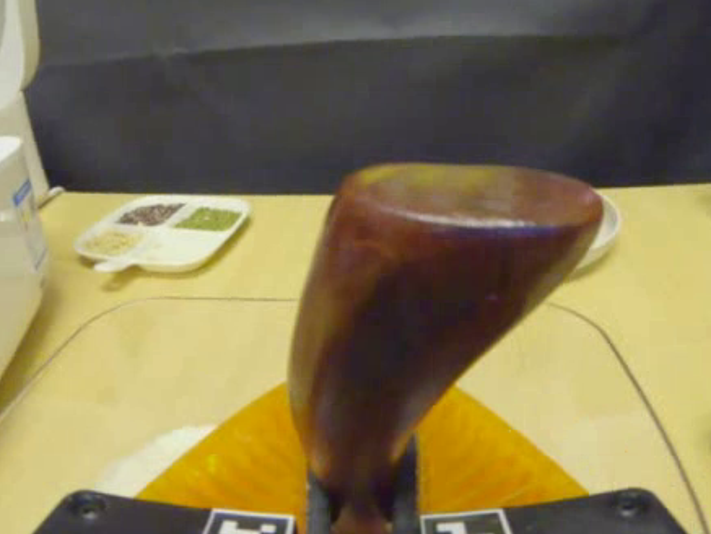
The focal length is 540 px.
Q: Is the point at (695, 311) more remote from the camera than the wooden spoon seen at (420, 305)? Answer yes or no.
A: Yes
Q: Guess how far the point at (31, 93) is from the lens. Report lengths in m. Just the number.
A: 0.612
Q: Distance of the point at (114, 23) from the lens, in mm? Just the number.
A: 575
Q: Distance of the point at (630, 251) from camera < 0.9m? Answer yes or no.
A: Yes
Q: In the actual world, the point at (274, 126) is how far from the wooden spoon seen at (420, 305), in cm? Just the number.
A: 63.6
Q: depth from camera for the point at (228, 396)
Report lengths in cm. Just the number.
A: 29.9
